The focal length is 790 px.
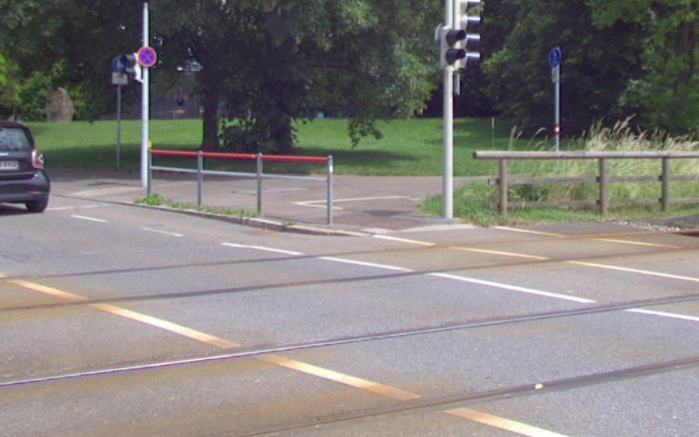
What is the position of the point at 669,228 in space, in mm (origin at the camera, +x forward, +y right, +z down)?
(10213, 4060, 108)

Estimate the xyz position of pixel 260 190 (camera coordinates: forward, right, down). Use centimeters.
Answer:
(1423, -160, -49)

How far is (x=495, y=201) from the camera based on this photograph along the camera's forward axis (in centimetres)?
1210

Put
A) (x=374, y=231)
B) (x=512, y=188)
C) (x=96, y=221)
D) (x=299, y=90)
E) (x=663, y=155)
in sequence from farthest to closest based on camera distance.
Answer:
(x=299, y=90) → (x=663, y=155) → (x=512, y=188) → (x=96, y=221) → (x=374, y=231)

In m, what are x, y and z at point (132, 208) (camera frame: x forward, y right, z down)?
(11.79, -3.22, -0.14)

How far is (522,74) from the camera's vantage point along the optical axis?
3630 cm

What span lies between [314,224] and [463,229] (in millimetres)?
1913

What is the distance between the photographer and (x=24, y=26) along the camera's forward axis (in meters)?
19.3

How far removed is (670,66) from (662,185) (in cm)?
1709

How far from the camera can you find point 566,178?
44.0 ft

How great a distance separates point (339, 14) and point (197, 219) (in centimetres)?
865

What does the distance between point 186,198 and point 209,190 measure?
2.82 feet

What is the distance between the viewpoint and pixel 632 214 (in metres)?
11.8

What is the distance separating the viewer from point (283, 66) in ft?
65.8

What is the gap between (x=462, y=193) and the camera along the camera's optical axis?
12.3m

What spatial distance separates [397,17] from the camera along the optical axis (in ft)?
66.1

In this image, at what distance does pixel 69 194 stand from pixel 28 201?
1.38 m

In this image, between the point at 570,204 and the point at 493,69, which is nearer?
the point at 570,204

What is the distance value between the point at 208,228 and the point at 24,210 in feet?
10.4

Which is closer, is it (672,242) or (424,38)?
(672,242)

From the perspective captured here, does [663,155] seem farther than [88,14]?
No

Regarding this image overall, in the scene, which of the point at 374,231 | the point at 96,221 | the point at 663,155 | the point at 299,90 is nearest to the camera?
the point at 374,231

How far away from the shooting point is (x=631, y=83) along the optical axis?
33021 millimetres
